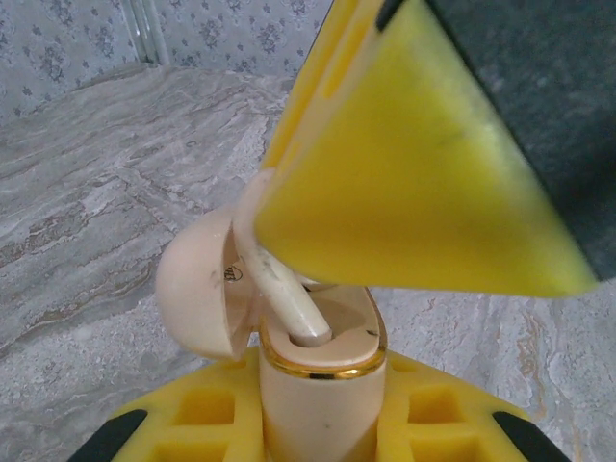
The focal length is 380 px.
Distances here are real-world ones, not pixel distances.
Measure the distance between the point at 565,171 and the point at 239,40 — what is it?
74.2cm

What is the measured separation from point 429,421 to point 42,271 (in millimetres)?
330

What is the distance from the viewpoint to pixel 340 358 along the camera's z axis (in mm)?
57

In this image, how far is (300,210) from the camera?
4.6cm

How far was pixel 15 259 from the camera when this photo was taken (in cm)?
31.0

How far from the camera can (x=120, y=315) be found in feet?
0.879

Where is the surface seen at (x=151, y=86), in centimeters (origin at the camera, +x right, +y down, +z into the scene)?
(-25.0, -22.5, 58.1)

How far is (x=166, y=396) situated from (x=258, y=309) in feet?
0.073

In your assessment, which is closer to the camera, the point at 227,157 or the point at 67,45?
the point at 227,157

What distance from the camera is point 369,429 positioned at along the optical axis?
0.195 ft

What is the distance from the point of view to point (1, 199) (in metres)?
0.370

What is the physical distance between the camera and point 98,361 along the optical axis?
0.241 m

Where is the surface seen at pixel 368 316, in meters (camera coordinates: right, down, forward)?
(0.010, 0.015, 0.068)

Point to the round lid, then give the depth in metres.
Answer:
[196, 290], 0.054 metres

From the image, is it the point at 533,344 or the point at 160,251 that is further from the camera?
the point at 160,251

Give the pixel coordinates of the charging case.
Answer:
(322,385)

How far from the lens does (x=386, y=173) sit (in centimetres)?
3.7

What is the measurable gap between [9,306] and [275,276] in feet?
1.011

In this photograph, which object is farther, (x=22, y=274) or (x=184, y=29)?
(x=184, y=29)
